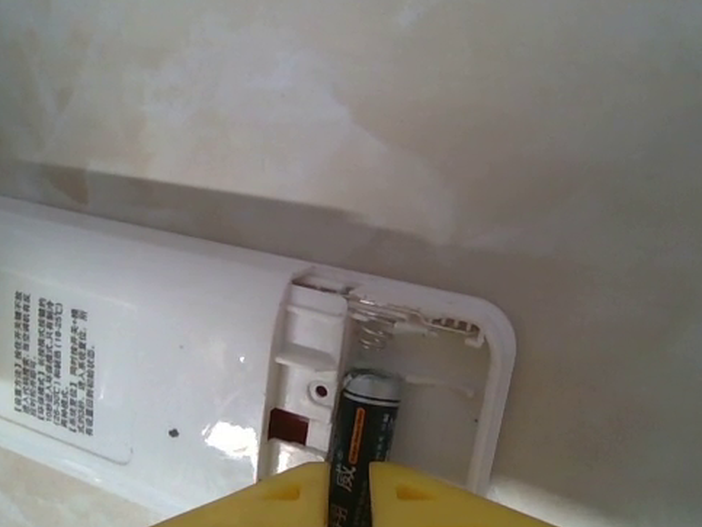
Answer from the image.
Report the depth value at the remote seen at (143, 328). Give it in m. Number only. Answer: 0.100
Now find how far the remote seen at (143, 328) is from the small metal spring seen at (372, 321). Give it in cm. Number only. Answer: 4.1
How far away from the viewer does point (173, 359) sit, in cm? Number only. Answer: 9.9
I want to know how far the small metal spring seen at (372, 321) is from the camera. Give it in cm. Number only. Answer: 9.4
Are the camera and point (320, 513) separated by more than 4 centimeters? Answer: yep
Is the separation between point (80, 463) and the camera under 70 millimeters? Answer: nope
